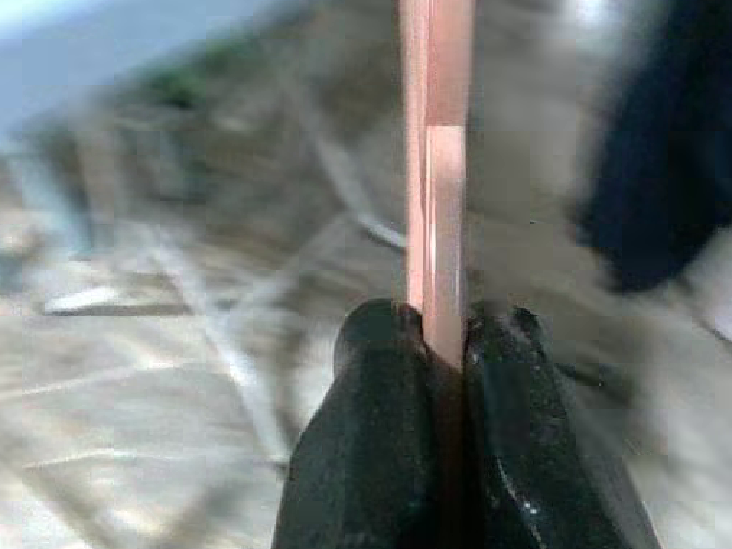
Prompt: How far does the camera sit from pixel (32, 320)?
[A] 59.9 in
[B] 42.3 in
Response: [B]

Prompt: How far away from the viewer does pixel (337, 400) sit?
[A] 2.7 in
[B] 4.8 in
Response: [A]

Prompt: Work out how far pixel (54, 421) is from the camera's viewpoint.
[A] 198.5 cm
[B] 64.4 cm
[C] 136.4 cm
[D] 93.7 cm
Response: [D]

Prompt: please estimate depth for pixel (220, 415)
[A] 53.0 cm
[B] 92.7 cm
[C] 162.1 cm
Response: [B]

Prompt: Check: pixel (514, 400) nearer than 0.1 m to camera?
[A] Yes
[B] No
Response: [A]

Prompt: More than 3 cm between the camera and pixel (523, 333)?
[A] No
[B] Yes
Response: [B]

